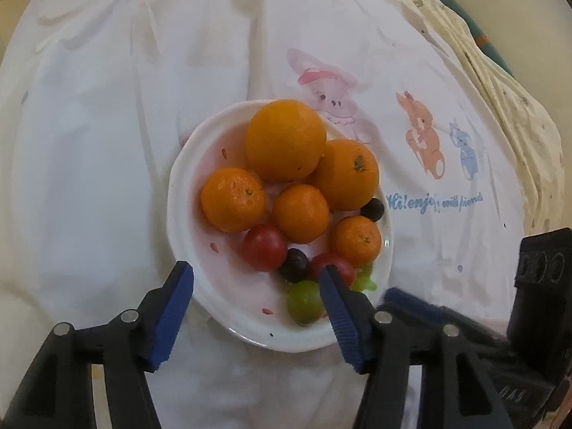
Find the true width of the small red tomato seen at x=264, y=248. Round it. Approximately 3 centimetres
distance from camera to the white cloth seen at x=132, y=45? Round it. Approximately 16 centimetres
